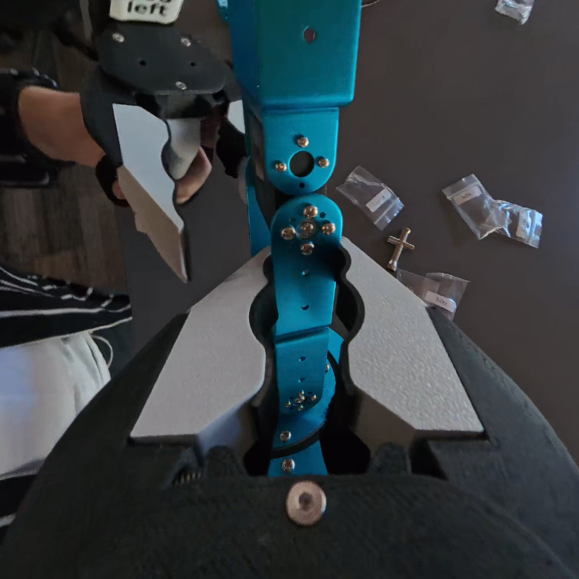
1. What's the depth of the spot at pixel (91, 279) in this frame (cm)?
136.1cm
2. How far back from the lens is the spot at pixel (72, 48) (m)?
1.527m
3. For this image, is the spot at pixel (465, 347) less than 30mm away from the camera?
no
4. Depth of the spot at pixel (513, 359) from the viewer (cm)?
29.8cm
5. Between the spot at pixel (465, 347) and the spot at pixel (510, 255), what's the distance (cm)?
29.7cm
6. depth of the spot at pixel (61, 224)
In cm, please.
139.8cm
